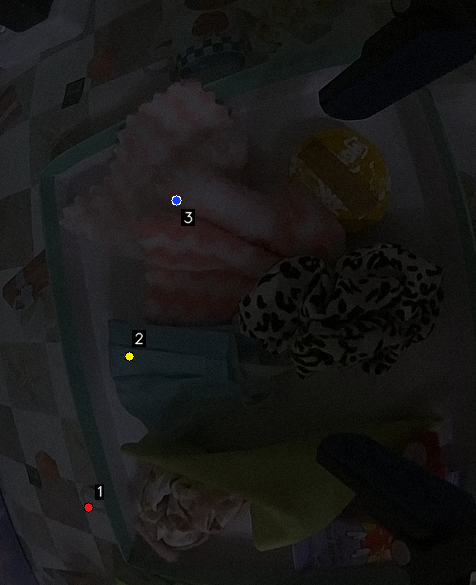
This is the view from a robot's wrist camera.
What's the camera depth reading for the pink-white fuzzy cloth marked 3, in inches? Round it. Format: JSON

{"estimate_in": 6}

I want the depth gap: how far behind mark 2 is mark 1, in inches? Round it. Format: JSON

{"estimate_in": 3}

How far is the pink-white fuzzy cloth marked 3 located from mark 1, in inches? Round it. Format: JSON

{"estimate_in": 11}

